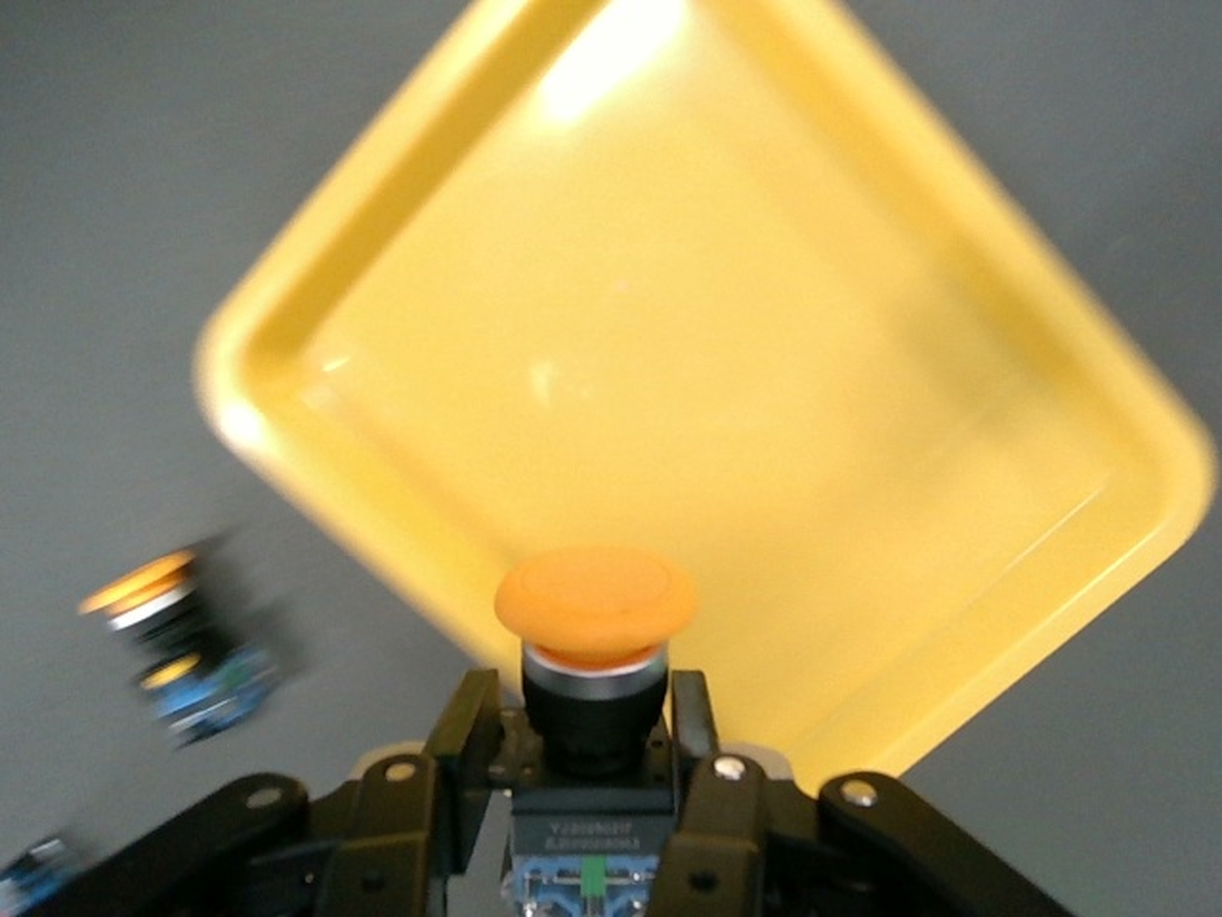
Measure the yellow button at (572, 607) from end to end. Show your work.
True size ≈ 3.8 cm
Endpoints: (495, 607), (694, 607)
Size in the image = 694 − 495 = 199 px
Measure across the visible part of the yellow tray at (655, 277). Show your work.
True size ≈ 33.1 cm
Endpoints: (392, 102), (1033, 663)
Size in the image = √((1033 − 392)² + (663 − 102)²) = 852 px
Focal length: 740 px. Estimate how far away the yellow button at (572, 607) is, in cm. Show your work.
Depth = focal length × true size / size in the image = 740 × 3.8 / 199 = 14.1 cm
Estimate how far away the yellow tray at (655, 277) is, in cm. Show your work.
Depth = focal length × true size / size in the image = 740 × 33.1 / 852 = 28.7 cm
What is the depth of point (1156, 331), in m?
0.301
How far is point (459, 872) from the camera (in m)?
0.130
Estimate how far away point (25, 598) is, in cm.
34.2
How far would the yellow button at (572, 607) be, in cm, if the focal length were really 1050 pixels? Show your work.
Depth = focal length × true size / size in the image = 1050 × 3.8 / 199 = 20.1 cm
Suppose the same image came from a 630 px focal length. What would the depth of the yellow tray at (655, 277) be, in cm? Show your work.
Depth = focal length × true size / size in the image = 630 × 33.1 / 852 = 24.5 cm
